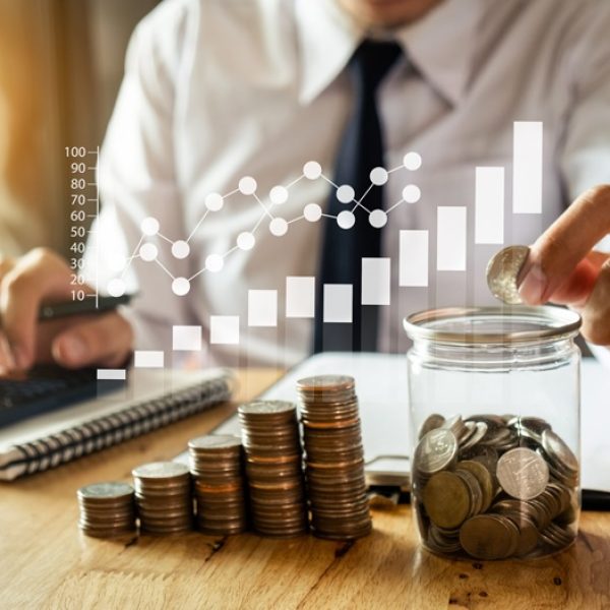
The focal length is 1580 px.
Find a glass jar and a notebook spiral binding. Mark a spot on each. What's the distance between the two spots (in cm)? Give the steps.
Glass jar: at (494, 429), depth ≈ 69.4 cm
Notebook spiral binding: at (117, 427), depth ≈ 85.7 cm
Gap in the image plane ≈ 18.5 cm
Depth gap = 85.7 - 69.4 = 16.3 cm
Straight-line distance = √(gap in the image plane² + depth gap²) = √(18.5² + 16.3²) = 24.7 cm
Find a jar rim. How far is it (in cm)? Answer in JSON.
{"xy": [482, 315], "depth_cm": 74.8}
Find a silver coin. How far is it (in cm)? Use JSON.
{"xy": [506, 273], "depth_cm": 74.6}
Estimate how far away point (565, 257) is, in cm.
74.4
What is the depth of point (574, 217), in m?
0.748
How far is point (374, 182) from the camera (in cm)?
104.2
